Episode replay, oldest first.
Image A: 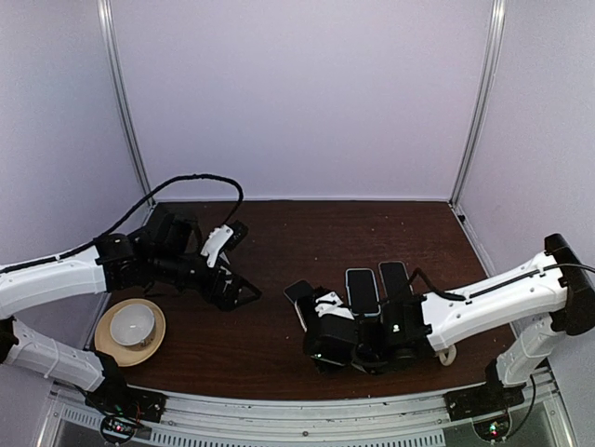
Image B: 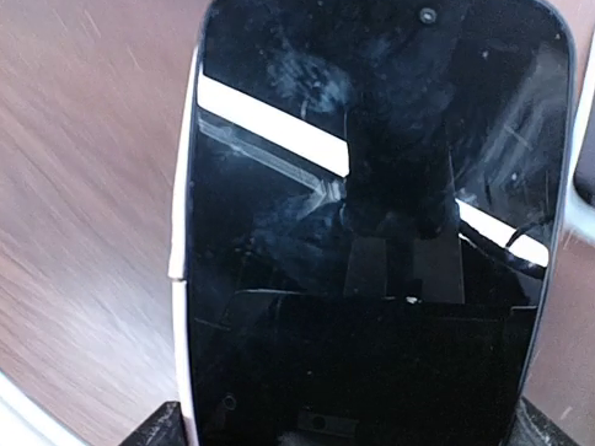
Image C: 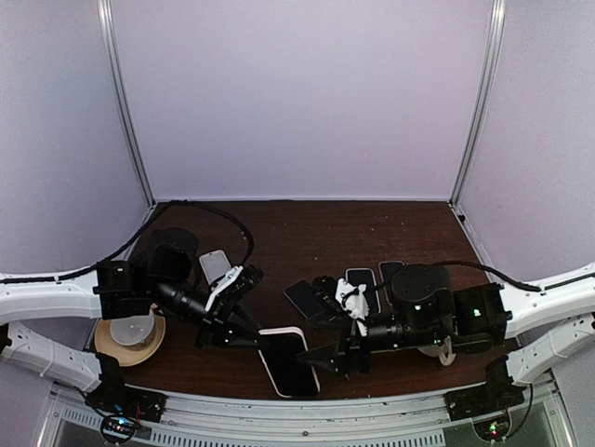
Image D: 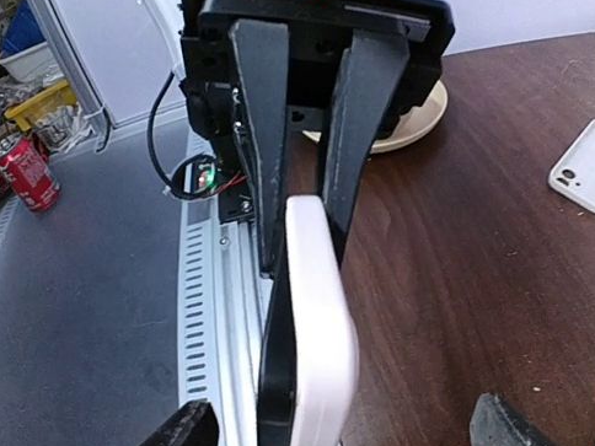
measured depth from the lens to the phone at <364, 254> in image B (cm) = 7.3
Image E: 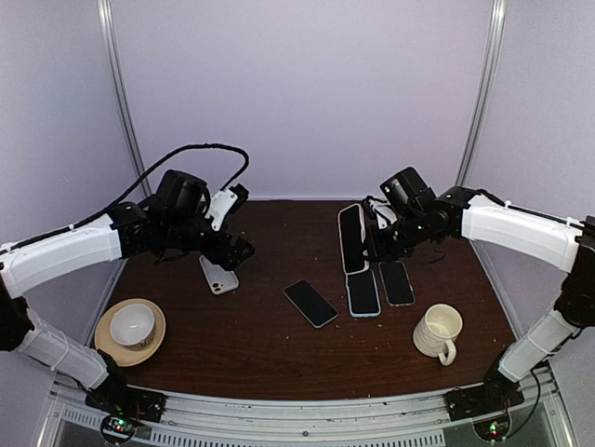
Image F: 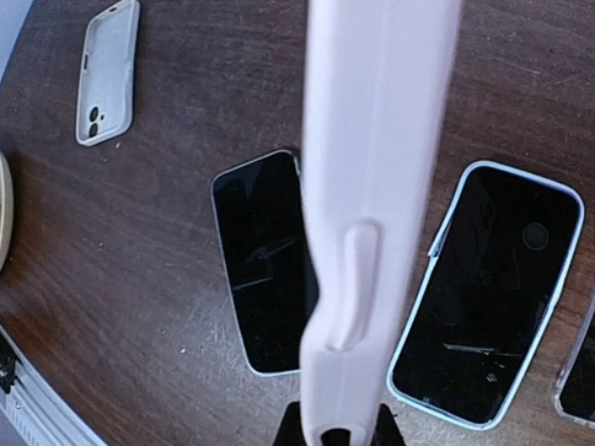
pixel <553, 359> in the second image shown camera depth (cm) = 16.9
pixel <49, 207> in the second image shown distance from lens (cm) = 19.9
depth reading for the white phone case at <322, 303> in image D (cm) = 8.2
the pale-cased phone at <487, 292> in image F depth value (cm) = 21.5
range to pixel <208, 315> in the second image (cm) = 8.0
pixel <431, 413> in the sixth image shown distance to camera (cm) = 22.1
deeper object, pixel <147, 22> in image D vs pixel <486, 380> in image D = pixel <147, 22> in image D
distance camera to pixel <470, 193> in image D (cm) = 41.0
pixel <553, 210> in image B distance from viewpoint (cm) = 6.6
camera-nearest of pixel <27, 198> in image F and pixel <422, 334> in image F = pixel <422, 334> in image F
